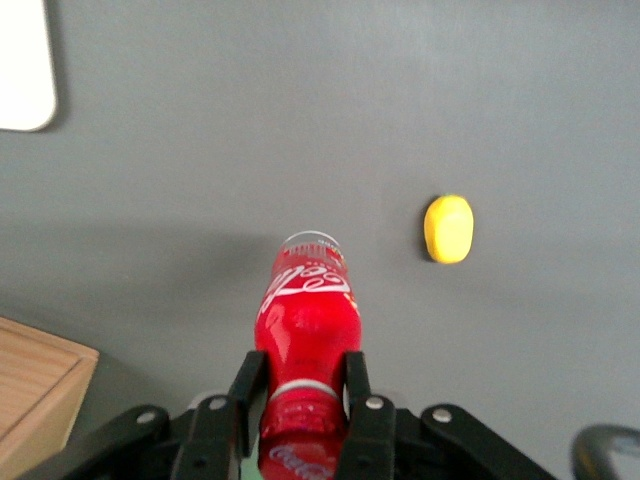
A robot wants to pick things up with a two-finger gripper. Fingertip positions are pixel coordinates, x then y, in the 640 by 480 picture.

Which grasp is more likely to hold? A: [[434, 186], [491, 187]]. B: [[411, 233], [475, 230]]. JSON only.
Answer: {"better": "B", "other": "slips"}

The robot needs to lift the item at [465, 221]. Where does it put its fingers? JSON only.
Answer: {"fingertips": [[414, 237], [474, 215]]}

